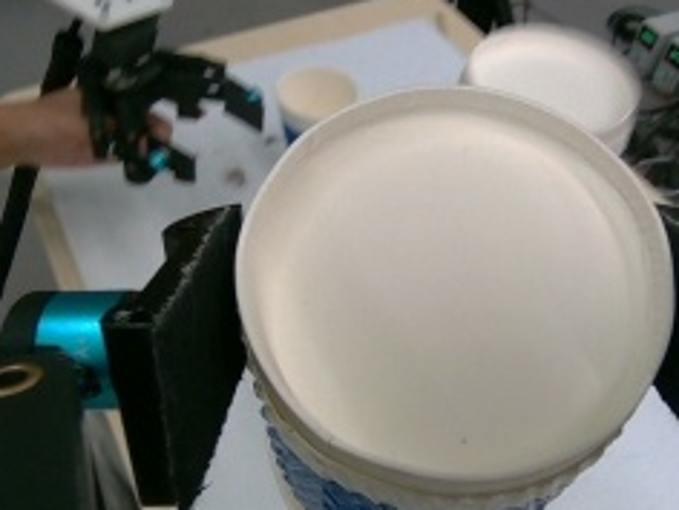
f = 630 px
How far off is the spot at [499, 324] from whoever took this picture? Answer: 8.7 cm
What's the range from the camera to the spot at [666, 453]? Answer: 47.0 cm
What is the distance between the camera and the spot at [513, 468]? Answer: 7.6 cm
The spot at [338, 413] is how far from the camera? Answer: 8.2 cm
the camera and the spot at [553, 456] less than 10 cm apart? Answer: Yes
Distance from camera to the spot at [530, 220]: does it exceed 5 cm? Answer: Yes
